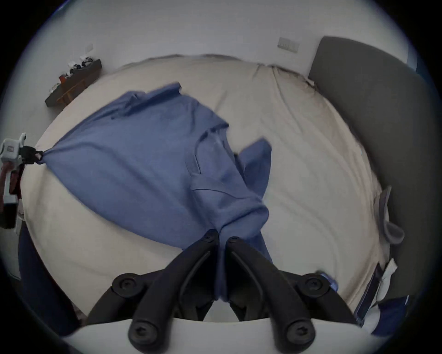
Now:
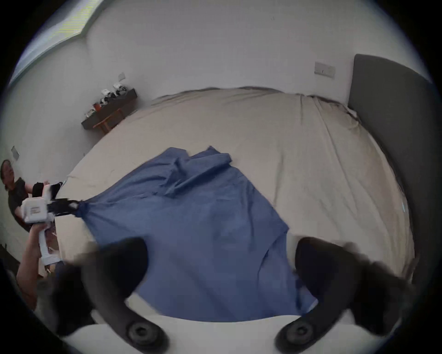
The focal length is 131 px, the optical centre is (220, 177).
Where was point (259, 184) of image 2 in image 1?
[203, 102]
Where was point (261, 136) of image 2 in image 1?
[212, 80]
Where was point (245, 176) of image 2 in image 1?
[192, 98]
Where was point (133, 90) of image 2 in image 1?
[99, 60]
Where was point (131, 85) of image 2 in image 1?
[97, 57]
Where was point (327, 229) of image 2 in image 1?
[269, 133]
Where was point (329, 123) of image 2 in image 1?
[280, 82]
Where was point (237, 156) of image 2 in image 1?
[187, 89]
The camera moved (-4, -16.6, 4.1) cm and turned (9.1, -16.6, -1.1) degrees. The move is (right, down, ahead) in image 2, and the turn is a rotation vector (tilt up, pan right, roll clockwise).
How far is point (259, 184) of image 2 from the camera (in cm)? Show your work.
In image 1: (203, 102)
Lens distortion: too large to triangulate
Estimated depth ≈ 30.3 cm
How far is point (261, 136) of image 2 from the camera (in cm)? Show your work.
In image 1: (212, 80)
Lens distortion: too large to triangulate
Estimated depth ≈ 43.0 cm
